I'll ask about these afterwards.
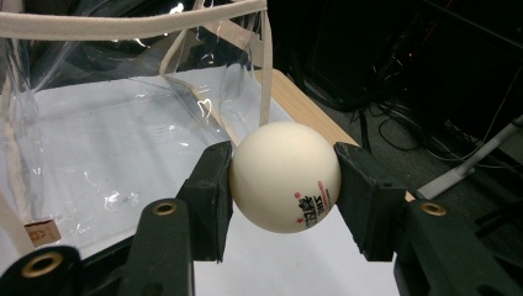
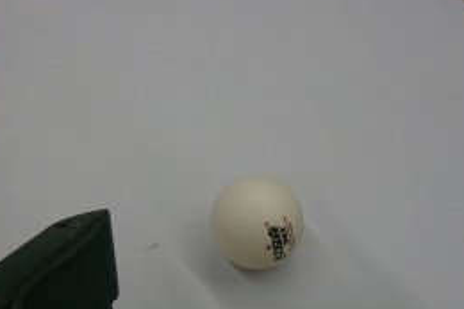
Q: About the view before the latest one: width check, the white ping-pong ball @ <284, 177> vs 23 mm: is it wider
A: yep
